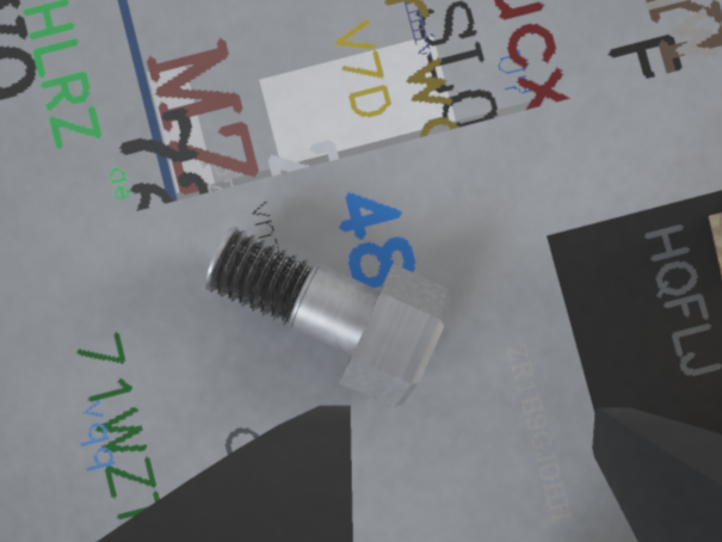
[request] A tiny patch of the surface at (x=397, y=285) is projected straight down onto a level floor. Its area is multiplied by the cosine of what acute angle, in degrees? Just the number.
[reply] 60
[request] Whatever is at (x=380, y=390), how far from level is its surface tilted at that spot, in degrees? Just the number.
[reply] 60
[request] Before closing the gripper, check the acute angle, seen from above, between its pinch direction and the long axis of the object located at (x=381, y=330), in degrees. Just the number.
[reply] 24
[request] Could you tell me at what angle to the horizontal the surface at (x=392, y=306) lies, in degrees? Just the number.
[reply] 1
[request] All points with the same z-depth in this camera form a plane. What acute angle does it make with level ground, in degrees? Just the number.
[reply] 2
